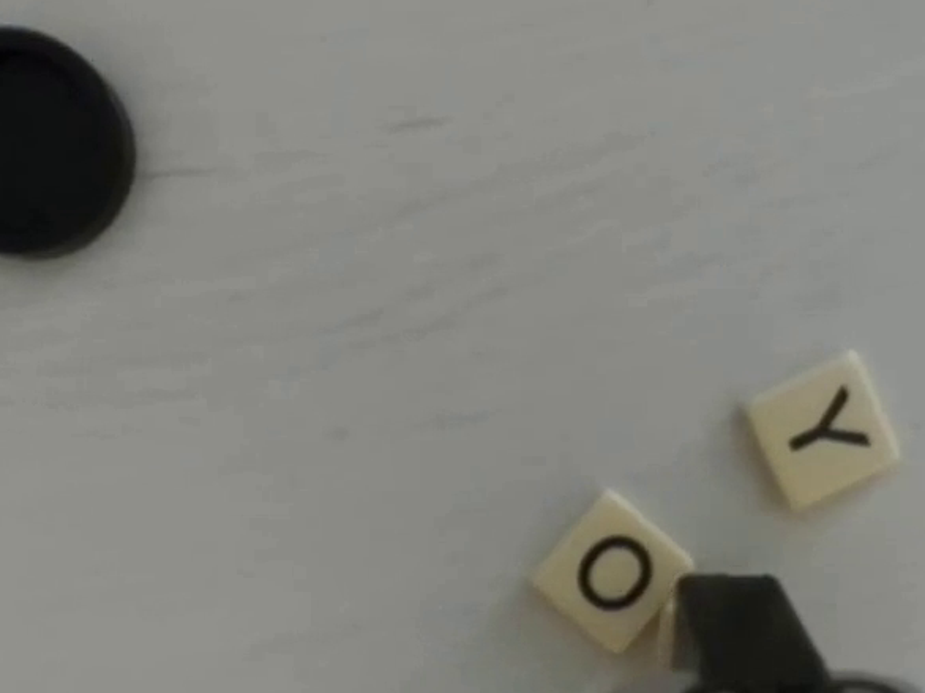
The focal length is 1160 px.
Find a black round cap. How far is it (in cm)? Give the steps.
Position in the image: (18, 139)
Endpoints: (17, 27), (17, 256)
Apparent span = 256 - 27 = 229 px
Actual span ~ 3.2 cm
Depth = focal length * actual span / apparent span = 1160 * 3.2 / 229 = 16.2 cm
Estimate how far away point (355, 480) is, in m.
0.178
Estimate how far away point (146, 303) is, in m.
0.175
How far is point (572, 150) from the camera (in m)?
0.174
